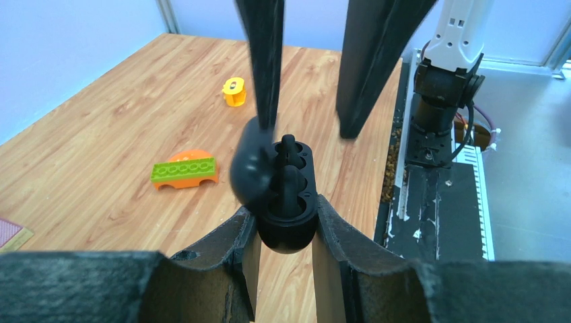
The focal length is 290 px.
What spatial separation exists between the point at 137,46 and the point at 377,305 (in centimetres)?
95.6

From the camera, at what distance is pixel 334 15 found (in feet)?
2.384

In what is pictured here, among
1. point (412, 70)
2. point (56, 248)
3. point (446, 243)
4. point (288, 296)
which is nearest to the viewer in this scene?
point (288, 296)

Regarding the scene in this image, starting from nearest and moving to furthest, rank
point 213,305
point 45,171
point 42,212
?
point 213,305, point 42,212, point 45,171

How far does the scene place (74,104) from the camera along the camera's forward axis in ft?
2.100

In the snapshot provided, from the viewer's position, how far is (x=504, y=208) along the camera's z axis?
1.329 feet

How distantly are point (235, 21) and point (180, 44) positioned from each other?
0.553 feet

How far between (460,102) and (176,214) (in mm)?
457

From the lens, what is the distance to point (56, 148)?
0.542 meters

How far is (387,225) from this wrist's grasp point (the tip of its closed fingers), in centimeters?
29.2

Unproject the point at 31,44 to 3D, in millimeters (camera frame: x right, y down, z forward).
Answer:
(-523, -242, 581)

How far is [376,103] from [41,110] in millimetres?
712

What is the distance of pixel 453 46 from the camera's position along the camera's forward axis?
37.7 centimetres

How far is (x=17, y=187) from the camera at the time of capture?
0.479 metres

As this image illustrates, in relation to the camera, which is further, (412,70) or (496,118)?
(412,70)

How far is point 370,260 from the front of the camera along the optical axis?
0.230 ft

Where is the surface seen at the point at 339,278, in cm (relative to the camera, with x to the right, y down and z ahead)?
(1.2, 2.9, 7.2)

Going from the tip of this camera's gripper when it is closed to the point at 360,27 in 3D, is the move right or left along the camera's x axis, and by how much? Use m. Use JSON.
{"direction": "right", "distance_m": 0.021}

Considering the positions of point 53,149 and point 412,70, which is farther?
point 412,70

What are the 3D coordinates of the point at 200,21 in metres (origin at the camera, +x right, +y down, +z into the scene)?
(-0.271, -0.430, 0.871)

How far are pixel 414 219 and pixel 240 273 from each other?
0.381 meters

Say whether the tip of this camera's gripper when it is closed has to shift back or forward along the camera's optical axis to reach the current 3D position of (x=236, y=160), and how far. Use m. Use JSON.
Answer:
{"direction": "back", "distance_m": 0.042}

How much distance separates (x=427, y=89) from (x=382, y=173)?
0.143m

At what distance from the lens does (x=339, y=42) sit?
770 mm

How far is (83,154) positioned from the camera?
527 millimetres

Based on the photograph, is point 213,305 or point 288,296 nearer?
point 213,305

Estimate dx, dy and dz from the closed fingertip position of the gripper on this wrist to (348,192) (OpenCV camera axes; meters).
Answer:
(0.089, 0.025, 0.291)
